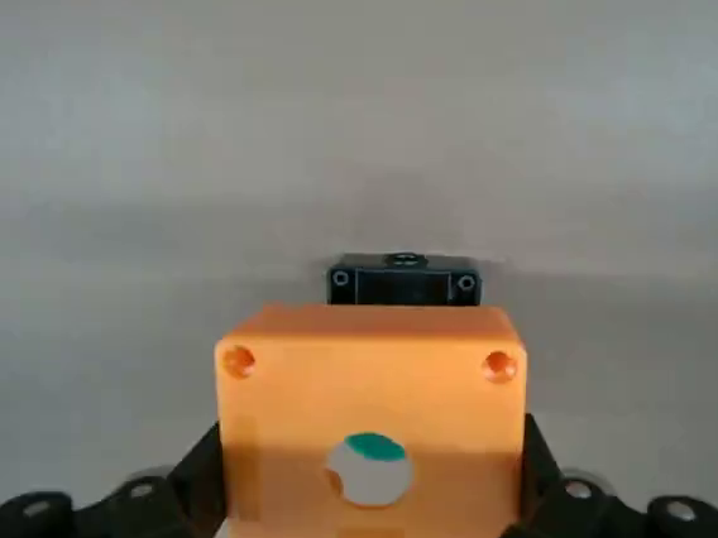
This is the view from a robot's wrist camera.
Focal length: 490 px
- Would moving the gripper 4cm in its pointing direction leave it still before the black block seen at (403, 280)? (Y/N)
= Y
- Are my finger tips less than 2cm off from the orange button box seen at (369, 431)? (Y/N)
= N
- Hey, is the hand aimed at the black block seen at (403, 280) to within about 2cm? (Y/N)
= N
